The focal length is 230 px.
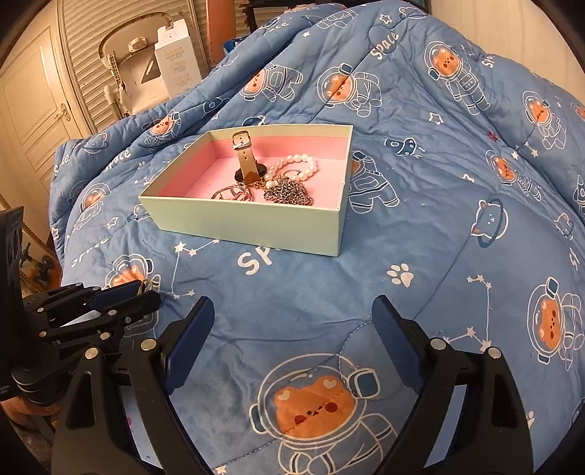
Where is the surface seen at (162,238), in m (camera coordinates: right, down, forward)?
(-0.137, 0.003, 0.211)

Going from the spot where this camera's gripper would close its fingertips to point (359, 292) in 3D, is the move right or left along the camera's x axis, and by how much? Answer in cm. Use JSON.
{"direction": "right", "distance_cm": 4.7}

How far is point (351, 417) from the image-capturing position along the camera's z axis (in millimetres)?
98

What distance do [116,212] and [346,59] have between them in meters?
0.42

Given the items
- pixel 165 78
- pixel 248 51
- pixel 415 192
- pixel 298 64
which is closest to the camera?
pixel 415 192

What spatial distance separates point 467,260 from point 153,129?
51.3cm

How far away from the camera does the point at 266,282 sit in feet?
0.54

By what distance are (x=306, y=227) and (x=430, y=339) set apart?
0.353ft

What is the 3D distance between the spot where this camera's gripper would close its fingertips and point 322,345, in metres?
0.04

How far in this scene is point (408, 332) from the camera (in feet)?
0.25

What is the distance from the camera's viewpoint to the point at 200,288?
0.548 ft

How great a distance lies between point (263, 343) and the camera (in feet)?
0.44

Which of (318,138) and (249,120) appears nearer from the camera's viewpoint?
(318,138)

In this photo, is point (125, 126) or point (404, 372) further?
point (125, 126)

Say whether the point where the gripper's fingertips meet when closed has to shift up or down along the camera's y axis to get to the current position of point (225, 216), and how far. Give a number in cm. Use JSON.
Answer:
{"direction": "up", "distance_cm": 5.2}

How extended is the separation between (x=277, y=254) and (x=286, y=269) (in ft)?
0.06

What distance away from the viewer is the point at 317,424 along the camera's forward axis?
98 mm

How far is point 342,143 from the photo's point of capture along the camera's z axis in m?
0.24

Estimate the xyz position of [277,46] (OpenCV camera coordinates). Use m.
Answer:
(-0.028, -0.370, 0.322)

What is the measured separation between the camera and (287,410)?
0.11 metres

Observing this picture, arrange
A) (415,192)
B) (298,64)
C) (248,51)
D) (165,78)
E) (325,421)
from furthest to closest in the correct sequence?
(165,78)
(248,51)
(298,64)
(415,192)
(325,421)

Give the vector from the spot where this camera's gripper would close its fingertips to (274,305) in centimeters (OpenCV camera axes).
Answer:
(-1.3, 1.2, 2.3)

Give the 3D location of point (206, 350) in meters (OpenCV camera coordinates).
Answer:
(-0.060, 0.080, 0.134)

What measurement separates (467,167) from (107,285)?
46.1 centimetres

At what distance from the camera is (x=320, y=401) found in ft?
0.36

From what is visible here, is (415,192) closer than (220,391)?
No
